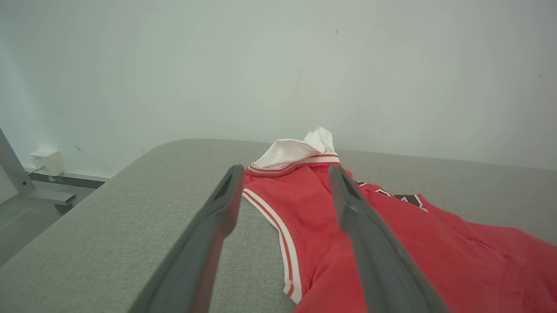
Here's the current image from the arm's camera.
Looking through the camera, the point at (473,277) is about 18.4 cm away.
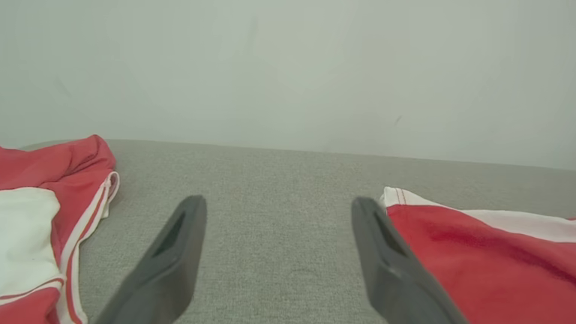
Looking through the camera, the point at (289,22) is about 59.7 cm away.
